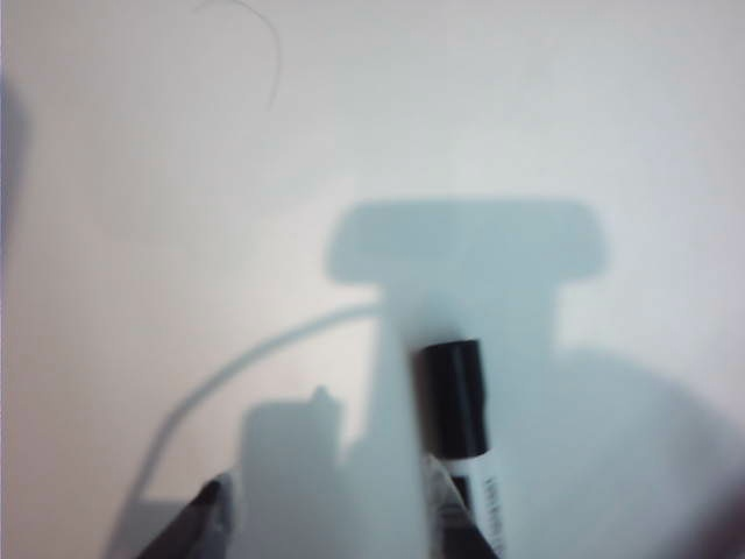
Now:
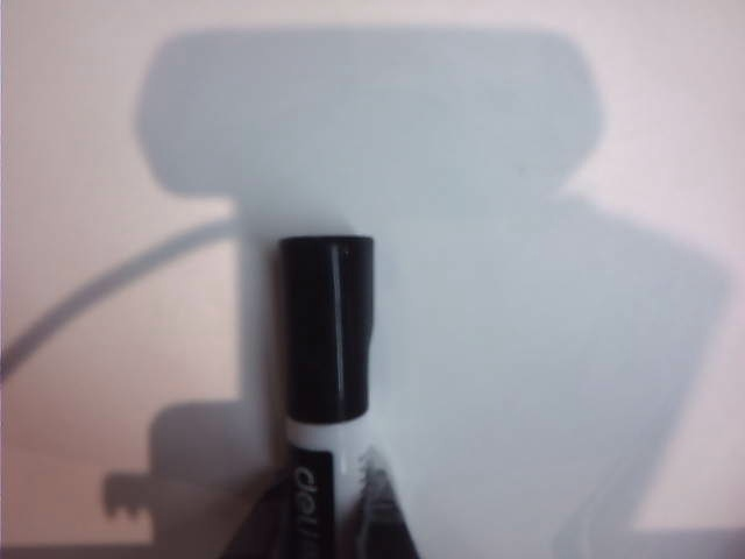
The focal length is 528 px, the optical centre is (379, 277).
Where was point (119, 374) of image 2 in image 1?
[249, 397]
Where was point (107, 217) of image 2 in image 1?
[262, 310]
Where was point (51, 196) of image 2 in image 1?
[236, 296]
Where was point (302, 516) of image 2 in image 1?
moved
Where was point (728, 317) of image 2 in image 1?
[609, 419]
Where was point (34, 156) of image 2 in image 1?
[233, 275]
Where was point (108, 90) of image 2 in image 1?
[276, 248]
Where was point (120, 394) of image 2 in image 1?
[247, 408]
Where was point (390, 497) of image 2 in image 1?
on the gripper
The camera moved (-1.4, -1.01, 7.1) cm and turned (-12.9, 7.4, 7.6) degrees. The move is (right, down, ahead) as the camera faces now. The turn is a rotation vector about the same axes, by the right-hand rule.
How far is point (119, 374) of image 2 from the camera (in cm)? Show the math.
In image 1: (249, 397)
Lens distortion: small
Without the rotation = (249, 397) rotated by (12.9, -7.4, -7.6) degrees = (188, 299)
Disparity in y = 299 − 374 = -75 px
Pixels from centre = 299 − 277 = 22 px
Depth = (focal length × move down − pixels from centre × move ahead) ÷ disparity = (528 × (-1.01) − 22 × 7.1) ÷ (-75) = (-533.28 − 156.2) ÷ (-75) = -689.48 ÷ (-75) = 9.2 cm
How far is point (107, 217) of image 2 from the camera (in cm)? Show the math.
In image 1: (262, 310)
Lens distortion: small
Without the rotation = (262, 310) rotated by (12.9, -7.4, -7.6) degrees = (184, 210)
Disparity in x = 184 − 107 = 77 px
Pixels from centre = 184 − 379 = -195 px
Depth = (focal length × move right − pixels from centre × move ahead) ÷ disparity = (528 × (-1.4) − (-195) × 7.1) ÷ 77 = (-739.2 − (-1384.5)) ÷ 77 = 645.3 ÷ 77 = 8.4 cm
